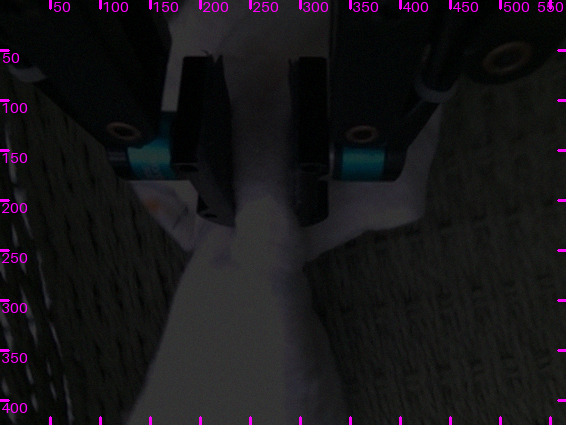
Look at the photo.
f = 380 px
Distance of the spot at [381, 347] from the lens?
0.132 m
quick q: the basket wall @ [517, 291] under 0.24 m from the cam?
yes
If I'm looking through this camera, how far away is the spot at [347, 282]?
0.133 m
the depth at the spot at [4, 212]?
0.150 m
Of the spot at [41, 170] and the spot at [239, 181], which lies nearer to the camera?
the spot at [239, 181]
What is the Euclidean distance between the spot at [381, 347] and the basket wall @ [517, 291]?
0.049 m
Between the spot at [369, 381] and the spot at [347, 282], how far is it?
0.036 m
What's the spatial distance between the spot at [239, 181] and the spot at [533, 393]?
0.120 m
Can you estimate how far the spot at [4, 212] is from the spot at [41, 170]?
0.020 m
